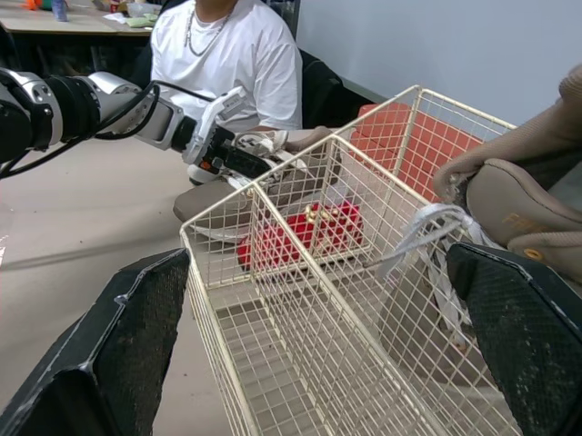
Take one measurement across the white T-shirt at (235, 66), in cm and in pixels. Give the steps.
Real span ≈ 38.6 cm
Opposite edges: (151, 66), (301, 66)
Span in the image = 301 - 151 = 150 px
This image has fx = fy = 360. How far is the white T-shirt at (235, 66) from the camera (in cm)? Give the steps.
Distance from the camera = focal length * real span / span in the image = 360 * 38.6 / 150 = 92.6 cm
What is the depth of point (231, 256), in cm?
41.7
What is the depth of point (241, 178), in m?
0.44
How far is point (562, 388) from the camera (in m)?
0.06
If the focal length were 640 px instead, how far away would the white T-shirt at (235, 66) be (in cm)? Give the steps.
Distance from the camera = focal length * real span / span in the image = 640 * 38.6 / 150 = 164.7 cm
